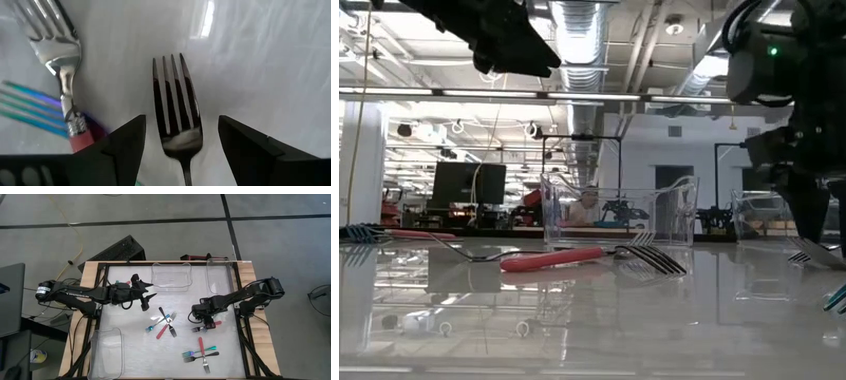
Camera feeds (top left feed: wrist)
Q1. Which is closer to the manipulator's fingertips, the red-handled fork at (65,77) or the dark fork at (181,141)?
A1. the dark fork

